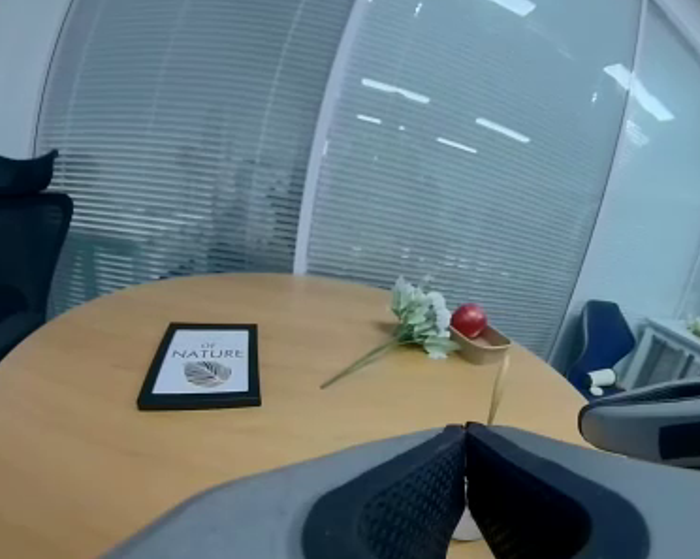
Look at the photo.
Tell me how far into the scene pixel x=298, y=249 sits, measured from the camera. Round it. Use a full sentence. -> The camera is separated from pixel x=298, y=249 by 89 cm.
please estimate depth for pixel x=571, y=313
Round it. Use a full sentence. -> As far as I can tell, pixel x=571, y=313 is 95 cm from the camera.
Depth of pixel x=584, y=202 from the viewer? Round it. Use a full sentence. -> Relative to the camera, pixel x=584, y=202 sits at a depth of 82 cm.
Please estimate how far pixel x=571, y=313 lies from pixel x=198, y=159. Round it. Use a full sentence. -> The distance from pixel x=571, y=313 to pixel x=198, y=159 is 148 cm.
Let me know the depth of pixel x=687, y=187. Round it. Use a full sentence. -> Seen from the camera, pixel x=687, y=187 lies at a depth of 74 cm.
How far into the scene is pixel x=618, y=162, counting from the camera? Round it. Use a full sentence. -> Pixel x=618, y=162 lies at roughly 75 cm from the camera.
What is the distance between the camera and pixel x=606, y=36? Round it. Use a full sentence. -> Pixel x=606, y=36 appears at a camera distance of 60 cm.
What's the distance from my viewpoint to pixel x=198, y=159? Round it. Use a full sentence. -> Pixel x=198, y=159 lies at roughly 83 cm from the camera.
